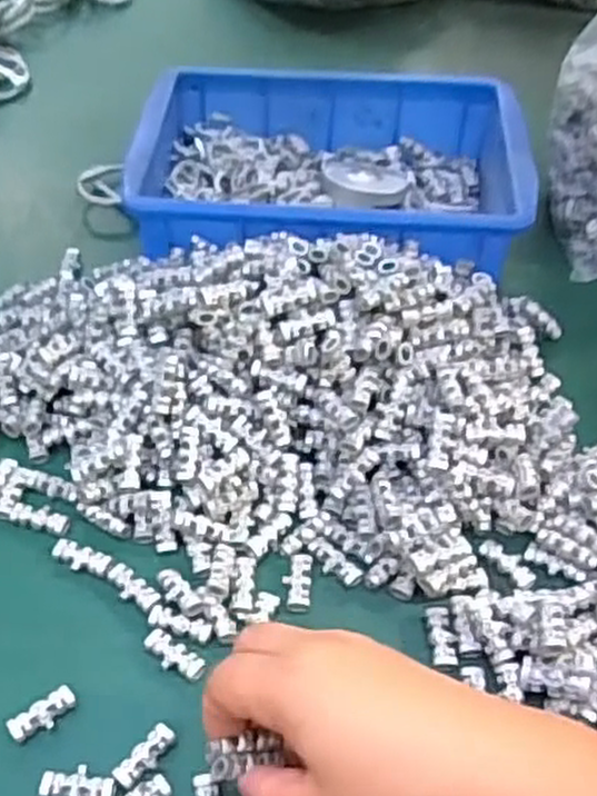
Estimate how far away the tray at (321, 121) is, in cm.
57.2
